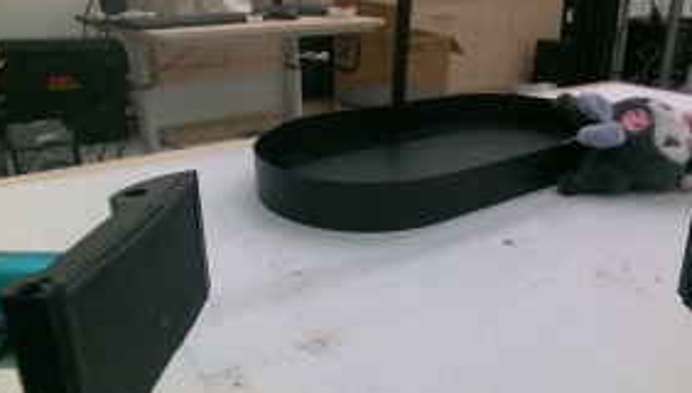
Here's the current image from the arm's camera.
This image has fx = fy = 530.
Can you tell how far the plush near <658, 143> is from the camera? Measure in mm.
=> The depth is 328 mm.
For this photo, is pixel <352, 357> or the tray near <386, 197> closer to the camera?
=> Pretty sure it's pixel <352, 357>.
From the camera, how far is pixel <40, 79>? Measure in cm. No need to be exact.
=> It's about 222 cm away.
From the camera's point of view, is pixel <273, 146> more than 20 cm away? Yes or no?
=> yes
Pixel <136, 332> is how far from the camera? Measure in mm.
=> 74 mm from the camera.
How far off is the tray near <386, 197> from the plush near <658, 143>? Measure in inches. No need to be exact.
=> That's roughly 7 in.
